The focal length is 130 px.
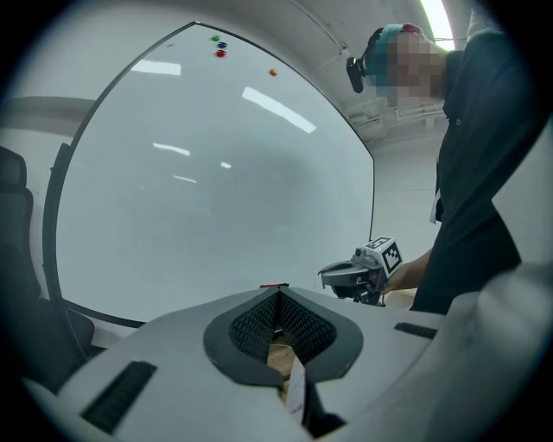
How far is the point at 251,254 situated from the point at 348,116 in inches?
96.91

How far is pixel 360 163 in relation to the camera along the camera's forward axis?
62.1cm

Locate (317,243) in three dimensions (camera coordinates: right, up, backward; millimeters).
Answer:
(134, -75, -419)

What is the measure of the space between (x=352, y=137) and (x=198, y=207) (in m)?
0.789

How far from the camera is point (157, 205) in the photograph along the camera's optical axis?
183 millimetres

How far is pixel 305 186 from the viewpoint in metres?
0.376

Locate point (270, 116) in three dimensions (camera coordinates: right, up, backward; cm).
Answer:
(-1.7, 28.9, -30.0)

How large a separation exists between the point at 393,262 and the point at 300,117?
483 millimetres

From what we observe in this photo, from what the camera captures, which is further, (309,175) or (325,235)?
(325,235)

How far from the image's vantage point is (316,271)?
425 millimetres

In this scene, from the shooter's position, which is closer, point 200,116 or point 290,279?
point 200,116

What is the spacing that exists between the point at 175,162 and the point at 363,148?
3.039ft

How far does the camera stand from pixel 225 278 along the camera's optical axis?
257mm

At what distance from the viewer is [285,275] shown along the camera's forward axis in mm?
347

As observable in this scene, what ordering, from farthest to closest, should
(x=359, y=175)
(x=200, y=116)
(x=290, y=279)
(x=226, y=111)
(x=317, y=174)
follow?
(x=359, y=175) > (x=317, y=174) > (x=290, y=279) > (x=226, y=111) > (x=200, y=116)

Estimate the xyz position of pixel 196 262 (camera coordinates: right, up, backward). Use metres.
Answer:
(-0.156, -0.081, -0.224)

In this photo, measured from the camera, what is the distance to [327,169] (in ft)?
1.434

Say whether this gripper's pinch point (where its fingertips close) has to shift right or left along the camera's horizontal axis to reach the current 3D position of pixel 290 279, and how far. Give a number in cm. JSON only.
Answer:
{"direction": "right", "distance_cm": 3.2}

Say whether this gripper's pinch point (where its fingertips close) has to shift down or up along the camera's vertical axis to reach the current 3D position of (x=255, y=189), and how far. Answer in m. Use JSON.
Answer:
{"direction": "up", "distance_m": 0.126}

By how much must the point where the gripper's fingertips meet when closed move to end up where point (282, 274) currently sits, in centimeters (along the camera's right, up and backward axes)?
(0.8, -9.1, -23.3)

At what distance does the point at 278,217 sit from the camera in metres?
0.327

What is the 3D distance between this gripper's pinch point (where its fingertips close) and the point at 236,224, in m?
0.190

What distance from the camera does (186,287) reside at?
0.691ft

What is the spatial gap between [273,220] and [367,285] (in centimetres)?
26.1

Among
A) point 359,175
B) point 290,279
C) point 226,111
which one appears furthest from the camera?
point 359,175

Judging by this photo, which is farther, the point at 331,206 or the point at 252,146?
the point at 331,206

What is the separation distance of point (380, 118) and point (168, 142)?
2607mm
